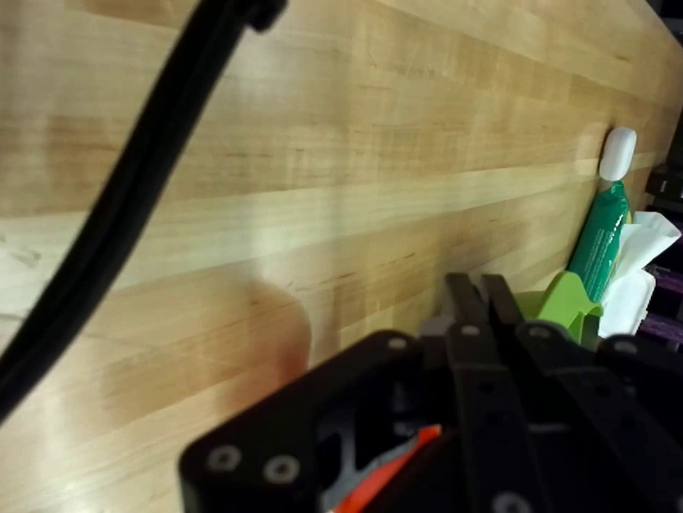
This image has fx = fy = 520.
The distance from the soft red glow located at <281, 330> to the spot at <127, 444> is 74 mm.
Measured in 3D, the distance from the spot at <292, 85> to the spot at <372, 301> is 134 mm.
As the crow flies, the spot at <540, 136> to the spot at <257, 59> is 309 mm.
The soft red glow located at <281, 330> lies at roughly 237 mm from the camera.
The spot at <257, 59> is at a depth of 181 mm.
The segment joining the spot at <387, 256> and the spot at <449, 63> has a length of 109 mm.
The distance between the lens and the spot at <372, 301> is 290 mm.
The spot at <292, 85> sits 197 mm from the camera.
